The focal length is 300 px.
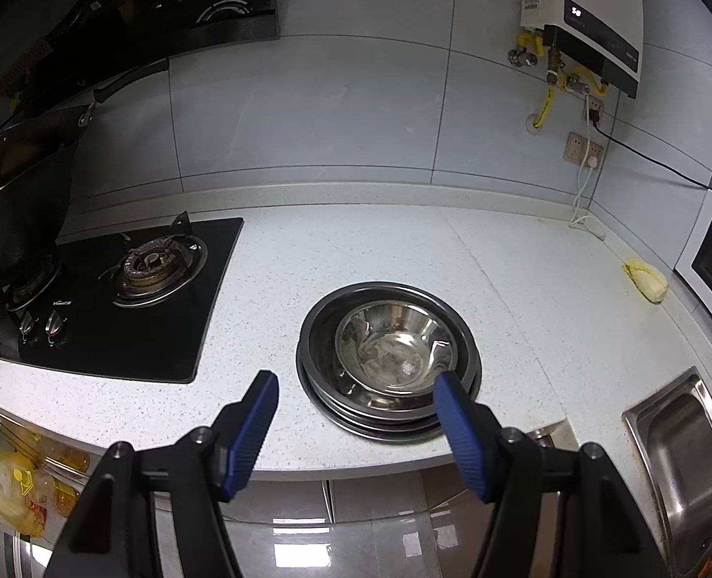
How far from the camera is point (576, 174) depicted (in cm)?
67.2

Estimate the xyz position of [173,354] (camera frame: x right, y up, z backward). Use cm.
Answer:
(-22.8, -8.1, -32.0)

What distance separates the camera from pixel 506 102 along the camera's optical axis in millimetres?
545

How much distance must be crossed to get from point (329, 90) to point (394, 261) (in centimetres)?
37.5

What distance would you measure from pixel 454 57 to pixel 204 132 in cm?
55.9

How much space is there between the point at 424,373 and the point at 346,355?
9.0 centimetres

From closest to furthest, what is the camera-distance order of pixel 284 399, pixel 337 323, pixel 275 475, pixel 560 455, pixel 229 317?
1. pixel 560 455
2. pixel 275 475
3. pixel 284 399
4. pixel 337 323
5. pixel 229 317

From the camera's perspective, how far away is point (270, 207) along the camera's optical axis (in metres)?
0.647

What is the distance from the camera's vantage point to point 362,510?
80.0 cm

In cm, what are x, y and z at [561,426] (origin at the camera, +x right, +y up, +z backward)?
(25.6, -17.0, -28.0)

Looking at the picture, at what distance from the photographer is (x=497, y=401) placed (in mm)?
302

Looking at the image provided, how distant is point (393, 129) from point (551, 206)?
518 mm

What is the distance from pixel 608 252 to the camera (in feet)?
2.085

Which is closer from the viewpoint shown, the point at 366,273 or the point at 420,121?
the point at 366,273

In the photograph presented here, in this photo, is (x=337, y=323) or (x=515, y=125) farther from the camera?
(x=515, y=125)

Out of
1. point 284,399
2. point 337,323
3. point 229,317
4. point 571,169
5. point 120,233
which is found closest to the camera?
point 284,399

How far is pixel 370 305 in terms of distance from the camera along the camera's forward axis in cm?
35.4

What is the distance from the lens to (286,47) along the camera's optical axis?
437mm

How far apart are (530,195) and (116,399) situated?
98.8cm

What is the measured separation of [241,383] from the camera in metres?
0.307

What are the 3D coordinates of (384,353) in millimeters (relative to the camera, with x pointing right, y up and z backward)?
(33, -74, -339)

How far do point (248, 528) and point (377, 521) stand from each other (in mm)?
430
